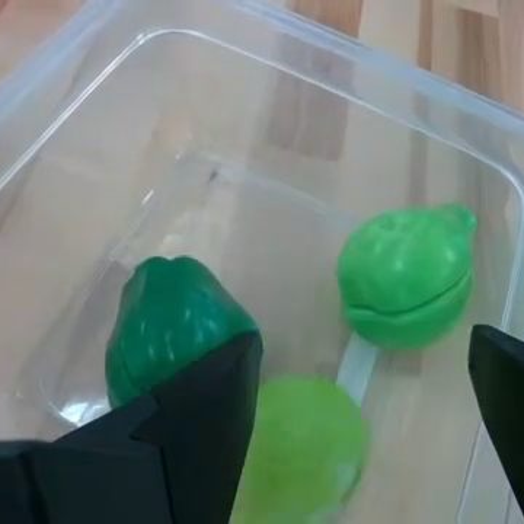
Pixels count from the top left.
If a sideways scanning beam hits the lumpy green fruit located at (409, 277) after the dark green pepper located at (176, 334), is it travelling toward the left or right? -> Right
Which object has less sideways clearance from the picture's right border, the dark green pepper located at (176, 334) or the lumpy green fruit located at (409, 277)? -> The lumpy green fruit
